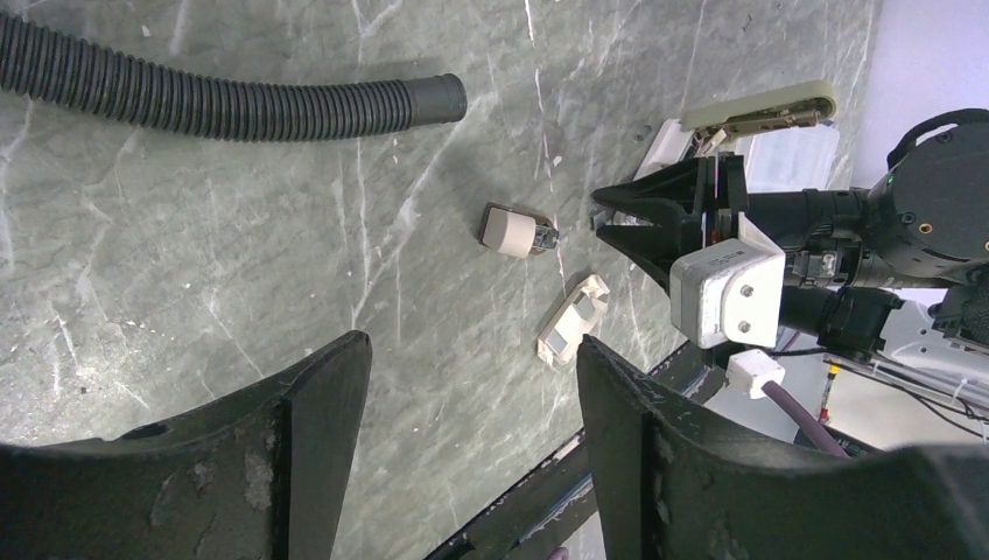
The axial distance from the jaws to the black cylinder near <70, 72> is 79 mm.
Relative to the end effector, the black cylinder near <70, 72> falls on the left.
